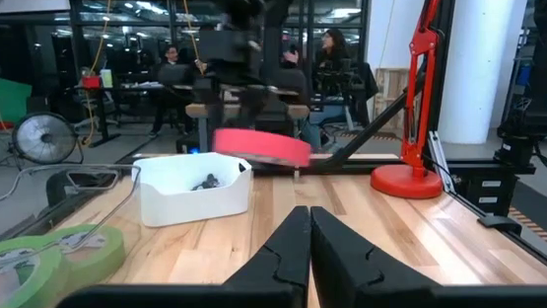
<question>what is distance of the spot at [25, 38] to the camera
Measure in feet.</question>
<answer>14.4</answer>
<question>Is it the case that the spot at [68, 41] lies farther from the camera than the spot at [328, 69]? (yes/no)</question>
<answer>yes</answer>
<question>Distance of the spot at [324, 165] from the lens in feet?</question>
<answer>2.5</answer>
